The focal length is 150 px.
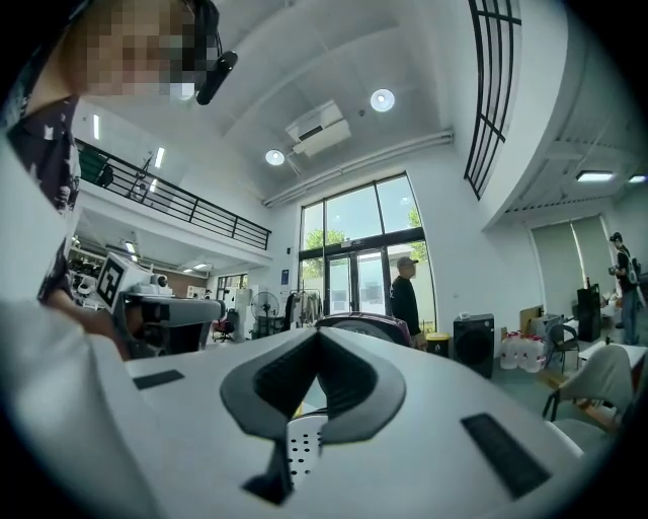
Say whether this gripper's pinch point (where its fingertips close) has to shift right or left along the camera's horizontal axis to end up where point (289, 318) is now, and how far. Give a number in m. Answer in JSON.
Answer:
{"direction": "left", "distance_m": 0.871}

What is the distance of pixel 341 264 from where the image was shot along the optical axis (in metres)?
4.091

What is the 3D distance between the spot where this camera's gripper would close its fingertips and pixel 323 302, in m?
4.092

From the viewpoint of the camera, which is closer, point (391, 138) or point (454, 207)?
point (454, 207)

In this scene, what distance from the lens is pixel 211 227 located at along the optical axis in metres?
3.689

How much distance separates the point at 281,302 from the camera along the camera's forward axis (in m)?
4.424

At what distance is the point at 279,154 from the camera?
3696 mm

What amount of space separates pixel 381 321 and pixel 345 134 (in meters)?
4.544

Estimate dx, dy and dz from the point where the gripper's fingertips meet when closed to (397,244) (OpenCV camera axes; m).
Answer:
(1.792, -0.310, 3.299)

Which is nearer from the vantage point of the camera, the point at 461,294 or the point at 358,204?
the point at 461,294

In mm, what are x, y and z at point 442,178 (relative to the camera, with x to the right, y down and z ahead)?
(2856, -1815, 2833)

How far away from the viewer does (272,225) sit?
18.146 feet

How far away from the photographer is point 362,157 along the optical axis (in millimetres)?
3659

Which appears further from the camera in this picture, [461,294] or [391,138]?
[391,138]

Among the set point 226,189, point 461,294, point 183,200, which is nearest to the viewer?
point 461,294

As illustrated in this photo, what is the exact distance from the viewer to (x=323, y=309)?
3.960 metres

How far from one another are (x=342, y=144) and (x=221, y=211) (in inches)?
164.14

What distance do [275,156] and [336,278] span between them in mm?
3790

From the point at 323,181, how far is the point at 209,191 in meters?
3.464

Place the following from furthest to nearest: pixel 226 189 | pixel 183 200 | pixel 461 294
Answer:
pixel 226 189 → pixel 183 200 → pixel 461 294

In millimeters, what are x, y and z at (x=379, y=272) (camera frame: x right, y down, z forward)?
(1360, 394, 3503)

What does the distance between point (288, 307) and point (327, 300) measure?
1.077m

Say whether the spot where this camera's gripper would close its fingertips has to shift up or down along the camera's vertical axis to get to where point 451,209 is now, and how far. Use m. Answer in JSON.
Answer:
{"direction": "up", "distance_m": 1.054}

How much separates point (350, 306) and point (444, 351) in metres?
2.246

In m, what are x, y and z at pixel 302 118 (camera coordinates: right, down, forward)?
(-0.486, -3.355, 2.968)

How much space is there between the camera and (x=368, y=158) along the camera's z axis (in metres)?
3.621

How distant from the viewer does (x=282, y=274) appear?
4.686 metres
